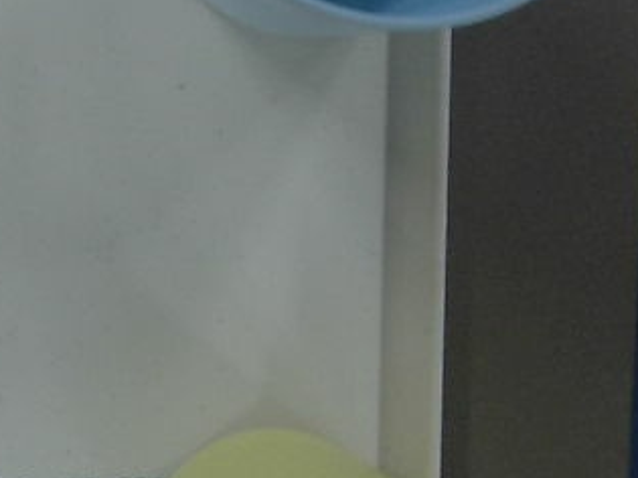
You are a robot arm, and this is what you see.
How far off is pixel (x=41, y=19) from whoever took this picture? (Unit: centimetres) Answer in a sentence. The z-distance from the camera to pixel (x=41, y=19) is 20.1 centimetres.
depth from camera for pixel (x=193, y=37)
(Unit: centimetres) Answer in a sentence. The distance between the lens and pixel (x=193, y=37) is 20.9 centimetres.
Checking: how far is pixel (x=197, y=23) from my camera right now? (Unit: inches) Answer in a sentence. In camera coordinates, pixel (x=197, y=23) has a depth of 8.2 inches.
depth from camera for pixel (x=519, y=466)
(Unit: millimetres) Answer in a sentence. The range from the camera to pixel (x=519, y=466) is 236 millimetres.
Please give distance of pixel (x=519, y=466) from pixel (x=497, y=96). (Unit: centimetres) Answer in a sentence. distance from pixel (x=519, y=466) to pixel (x=497, y=96) is roughly 8.8 centimetres
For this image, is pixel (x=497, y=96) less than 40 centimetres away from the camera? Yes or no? Yes.
